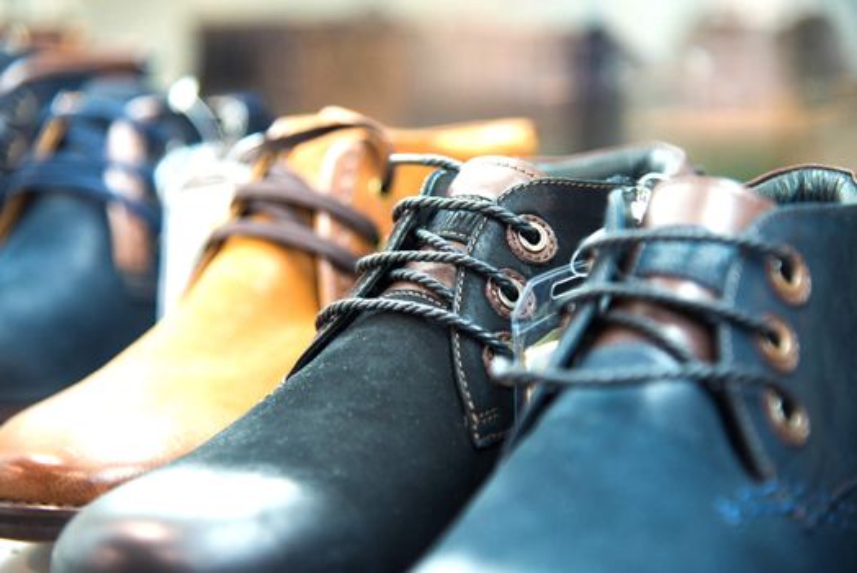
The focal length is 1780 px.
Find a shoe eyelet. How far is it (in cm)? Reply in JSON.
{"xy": [787, 418], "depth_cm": 44.3}
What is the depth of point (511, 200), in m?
0.537
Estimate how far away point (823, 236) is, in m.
0.465
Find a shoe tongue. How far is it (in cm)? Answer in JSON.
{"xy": [689, 257], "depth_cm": 44.5}
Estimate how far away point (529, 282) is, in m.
0.518
